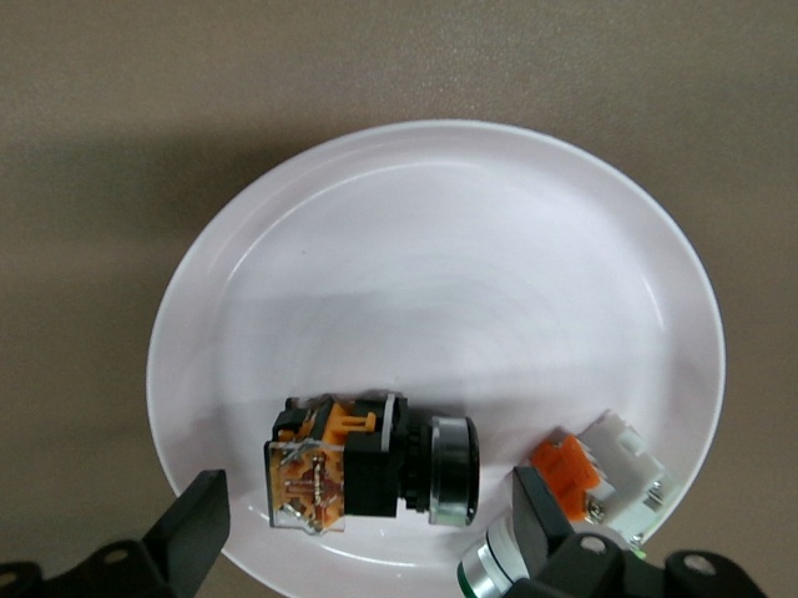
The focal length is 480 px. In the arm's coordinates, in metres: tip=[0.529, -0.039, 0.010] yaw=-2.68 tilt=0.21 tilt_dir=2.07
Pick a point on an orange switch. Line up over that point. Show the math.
Orange switch: at (362, 467)
Where the gripper would land: (370, 476)
Error right in the picture: about -0.001 m
Error up in the picture: about 0.014 m
Picture right, in the arm's axes = (cos(yaw), sin(yaw)) = (cos(-2.68), sin(-2.68)) = (-0.895, -0.445)
Picture up, in the arm's axes = (-sin(yaw), cos(yaw)) = (0.445, -0.895)
Move = error right * picture right + error up * picture up = -0.001 * (-0.895, -0.445) + 0.014 * (0.445, -0.895) = (0.007, -0.012) m
New position = tip + move = (0.529, -0.039) + (0.007, -0.012) = (0.536, -0.051) m
Distance to move = sqrt(0.007^2 + (-0.012)^2) = 0.014 m
Lined up already (within 0.02 m)? 0.014 < 0.02, so yes
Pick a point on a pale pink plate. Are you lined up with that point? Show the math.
Pale pink plate: at (437, 249)
Where the gripper would land: (370, 476)
Error right in the picture: about 0.024 m
Error up in the picture: about 0.075 m
Picture right, in the arm's axes = (cos(yaw), sin(yaw)) = (cos(-2.68), sin(-2.68)) = (-0.895, -0.445)
Picture up, in the arm's axes = (-sin(yaw), cos(yaw)) = (0.445, -0.895)
Move = error right * picture right + error up * picture up = 0.024 * (-0.895, -0.445) + 0.075 * (0.445, -0.895) = (0.012, -0.078) m
New position = tip + move = (0.529, -0.039) + (0.012, -0.078) = (0.541, -0.117) m
Distance to move = sqrt(0.012^2 + (-0.078)^2) = 0.079 m
Lined up (within 0.02 m)? 0.079 >= 0.02, so no
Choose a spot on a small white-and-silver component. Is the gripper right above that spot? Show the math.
Small white-and-silver component: at (599, 492)
Where the gripper would land: (370, 476)
Error right in the picture: about 0.073 m
Error up in the picture: about 0.001 m
Picture right, in the arm's axes = (cos(yaw), sin(yaw)) = (cos(-2.68), sin(-2.68)) = (-0.895, -0.445)
Picture up, in the arm's axes = (-sin(yaw), cos(yaw)) = (0.445, -0.895)
Move = error right * picture right + error up * picture up = 0.073 * (-0.895, -0.445) + 0.001 * (0.445, -0.895) = (-0.065, -0.033) m
New position = tip + move = (0.529, -0.039) + (-0.065, -0.033) = (0.464, -0.072) m
Distance to move = sqrt((-0.065)^2 + (-0.033)^2) = 0.073 m
Lined up (within 0.02 m)? 0.073 >= 0.02, so no
